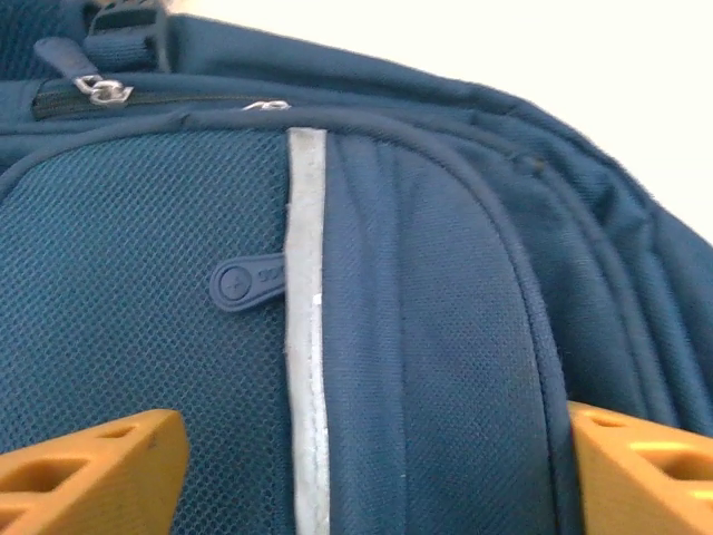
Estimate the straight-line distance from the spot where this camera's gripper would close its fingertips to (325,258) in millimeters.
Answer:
37

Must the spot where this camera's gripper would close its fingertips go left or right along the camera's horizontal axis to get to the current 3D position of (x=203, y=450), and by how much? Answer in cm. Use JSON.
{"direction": "left", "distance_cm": 3.4}

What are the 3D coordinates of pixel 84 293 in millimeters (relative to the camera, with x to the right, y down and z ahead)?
(-63, 6, 101)

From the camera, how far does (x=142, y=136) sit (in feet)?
0.360

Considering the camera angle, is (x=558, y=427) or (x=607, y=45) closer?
(x=558, y=427)

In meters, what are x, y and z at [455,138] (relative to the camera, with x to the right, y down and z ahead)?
(0.027, -0.034, 0.116)

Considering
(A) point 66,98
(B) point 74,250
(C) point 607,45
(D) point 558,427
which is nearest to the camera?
(D) point 558,427

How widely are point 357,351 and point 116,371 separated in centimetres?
5.5

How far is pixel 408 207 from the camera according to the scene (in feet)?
0.333

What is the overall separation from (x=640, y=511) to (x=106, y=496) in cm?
7.9

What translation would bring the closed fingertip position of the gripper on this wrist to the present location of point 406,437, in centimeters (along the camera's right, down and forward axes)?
(0.9, 0.0, -0.4)

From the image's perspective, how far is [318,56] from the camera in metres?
0.130

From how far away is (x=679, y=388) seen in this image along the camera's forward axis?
0.094 meters

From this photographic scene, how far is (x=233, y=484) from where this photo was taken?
91 millimetres

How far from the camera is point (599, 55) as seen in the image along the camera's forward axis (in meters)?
0.172

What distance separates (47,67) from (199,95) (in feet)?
0.196

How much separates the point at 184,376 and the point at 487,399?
2.54 inches

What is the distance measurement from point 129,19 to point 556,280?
0.501 feet

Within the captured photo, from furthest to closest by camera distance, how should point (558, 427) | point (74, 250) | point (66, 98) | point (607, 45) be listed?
point (607, 45) > point (66, 98) > point (74, 250) > point (558, 427)

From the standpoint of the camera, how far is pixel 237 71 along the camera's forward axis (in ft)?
0.443

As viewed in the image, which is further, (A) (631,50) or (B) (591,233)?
(A) (631,50)

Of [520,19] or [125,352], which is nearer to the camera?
[125,352]

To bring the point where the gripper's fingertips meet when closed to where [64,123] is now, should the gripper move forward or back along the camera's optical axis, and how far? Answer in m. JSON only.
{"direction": "forward", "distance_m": 0.038}

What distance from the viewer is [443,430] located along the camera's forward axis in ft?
0.290

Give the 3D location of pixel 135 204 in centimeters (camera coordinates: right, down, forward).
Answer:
(-5.3, -1.5, 10.5)

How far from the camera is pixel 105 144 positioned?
110mm

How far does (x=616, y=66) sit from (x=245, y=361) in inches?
6.99
